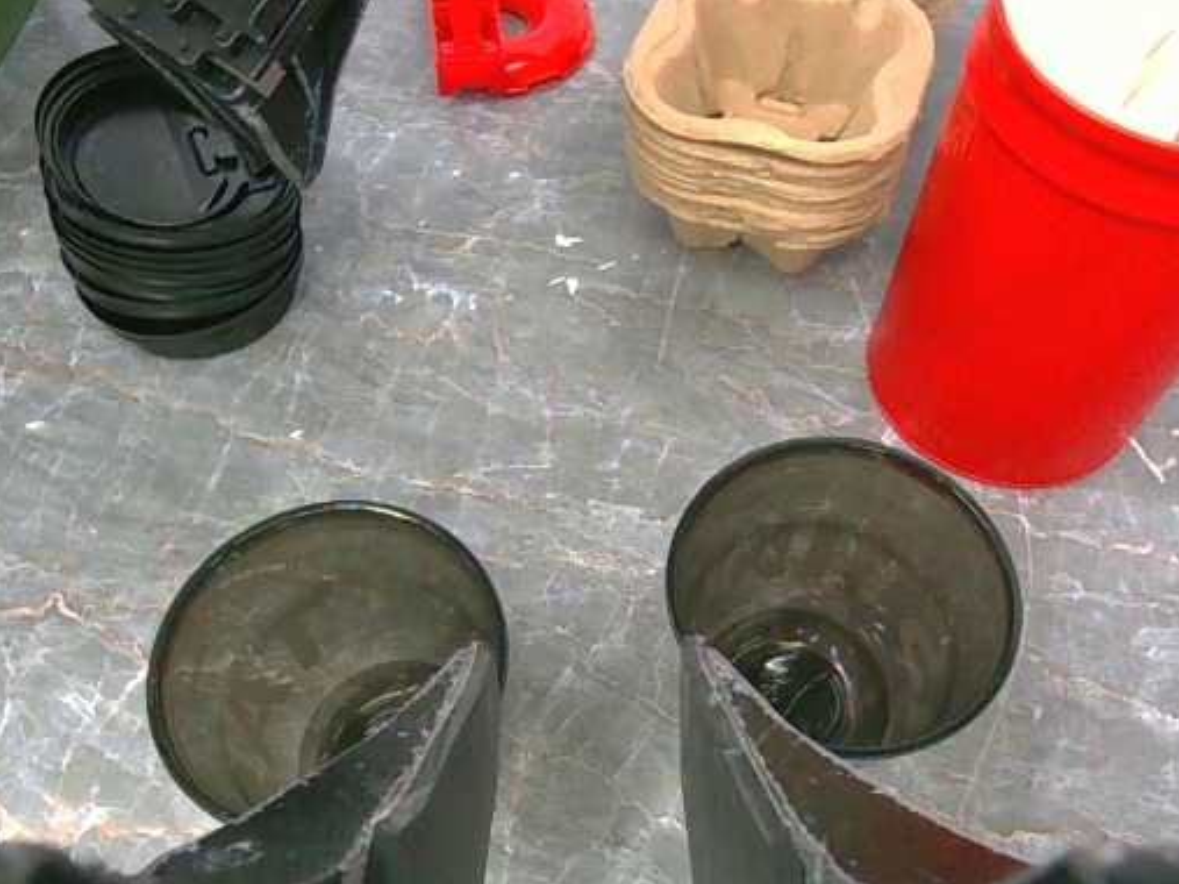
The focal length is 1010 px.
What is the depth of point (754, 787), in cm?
9.1
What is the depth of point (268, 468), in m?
0.383
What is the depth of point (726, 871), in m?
0.097
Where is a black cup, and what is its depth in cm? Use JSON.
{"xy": [338, 599], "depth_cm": 29.1}
